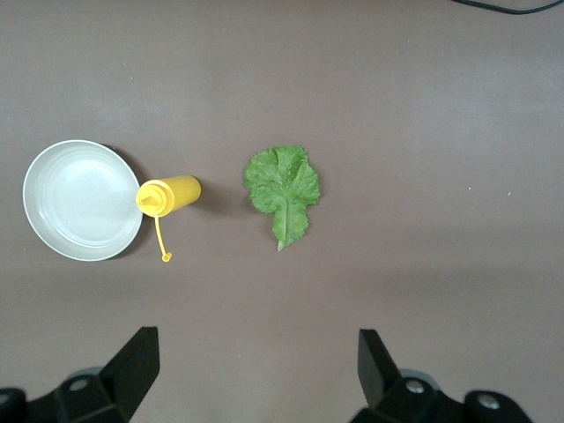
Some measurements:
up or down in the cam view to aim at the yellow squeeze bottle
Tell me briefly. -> Nudge it up.
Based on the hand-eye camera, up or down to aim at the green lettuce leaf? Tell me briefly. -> The gripper should go up.
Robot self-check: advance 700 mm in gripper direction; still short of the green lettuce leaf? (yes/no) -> no
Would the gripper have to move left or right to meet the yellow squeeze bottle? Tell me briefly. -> Confirmed: left.
